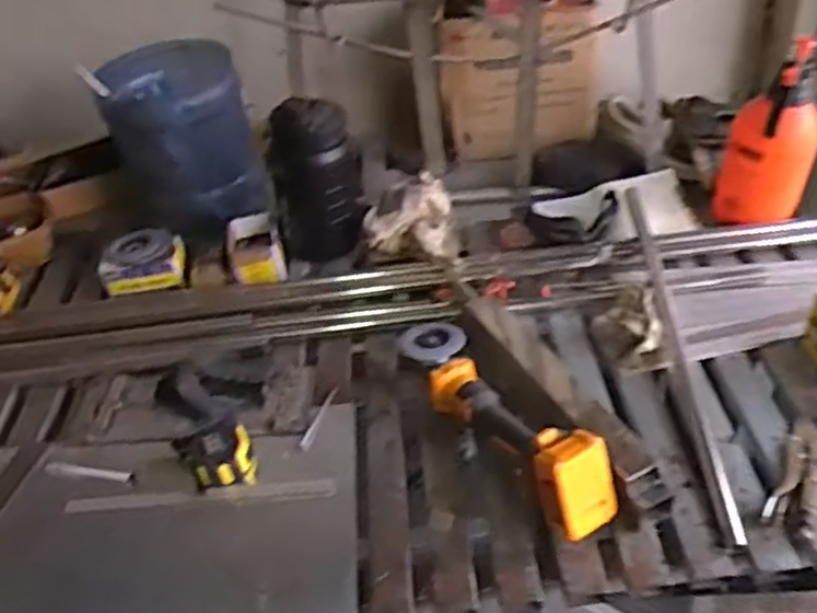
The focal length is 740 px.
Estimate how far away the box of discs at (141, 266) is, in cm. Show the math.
Edges: (98, 262), (186, 262)
Physical size ≈ 15.5 cm
Apparent size = 186 − 98 = 88 px
Depth = focal length × physical size ÷ apparent size = 740 × 15.5 ÷ 88 = 130.3 cm
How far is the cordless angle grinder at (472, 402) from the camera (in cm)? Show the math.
Edges: (399, 335), (616, 516)
Physical size ≈ 38.3 cm
Apparent size = √((616 − 399)² + (516 − 335)²) = 283 px
Depth = focal length × physical size ÷ apparent size = 740 × 38.3 ÷ 283 = 100.1 cm
